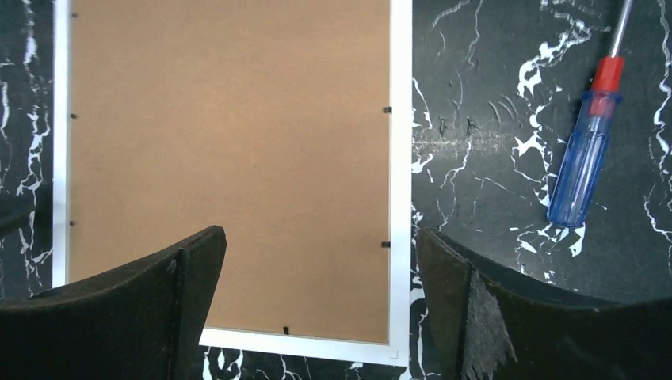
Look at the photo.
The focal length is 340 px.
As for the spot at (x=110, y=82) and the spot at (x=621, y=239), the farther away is the spot at (x=110, y=82).
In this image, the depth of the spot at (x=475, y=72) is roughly 0.265 metres.
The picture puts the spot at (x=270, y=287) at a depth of 0.289 metres.
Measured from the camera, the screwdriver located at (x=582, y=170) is 0.234 metres away.
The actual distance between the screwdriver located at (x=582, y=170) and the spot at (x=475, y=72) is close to 0.104 metres.
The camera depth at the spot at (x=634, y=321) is 0.046 metres.
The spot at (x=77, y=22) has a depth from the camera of 0.340 metres.
